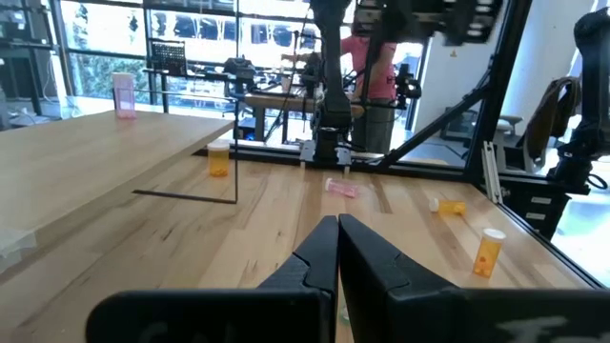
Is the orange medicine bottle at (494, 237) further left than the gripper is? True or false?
false

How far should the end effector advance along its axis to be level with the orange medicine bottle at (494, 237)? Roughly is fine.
24 centimeters

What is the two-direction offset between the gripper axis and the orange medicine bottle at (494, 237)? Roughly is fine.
right 22 centimeters, then down 15 centimeters

